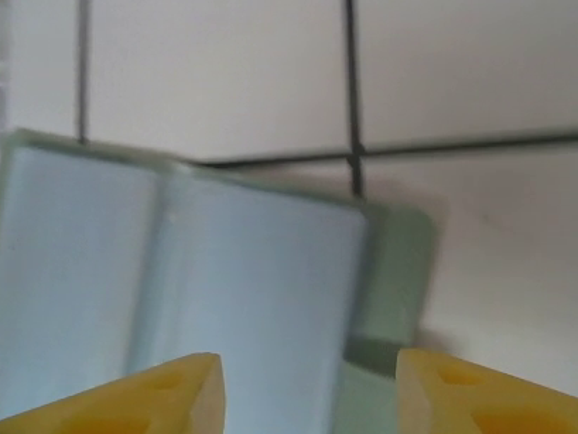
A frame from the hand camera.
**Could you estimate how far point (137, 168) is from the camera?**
18.4 cm.

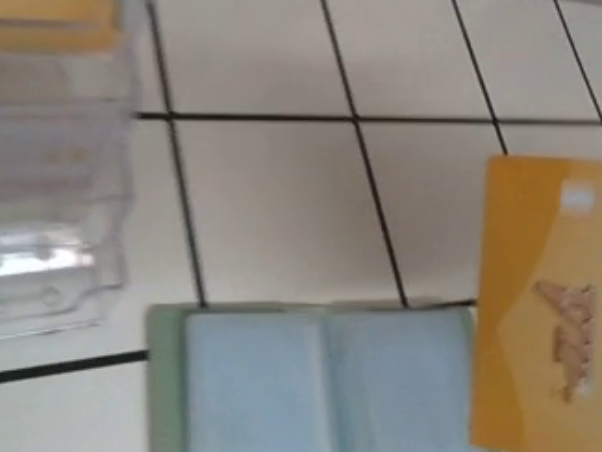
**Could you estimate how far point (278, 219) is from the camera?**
32.9 cm.

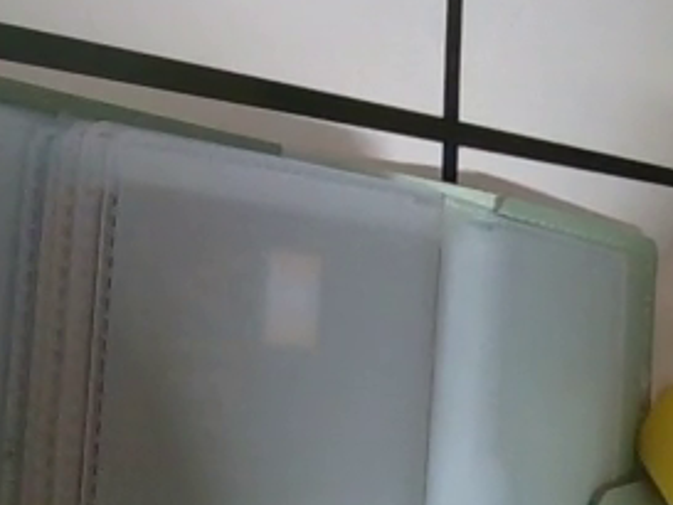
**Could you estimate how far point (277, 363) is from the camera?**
12.0 cm.

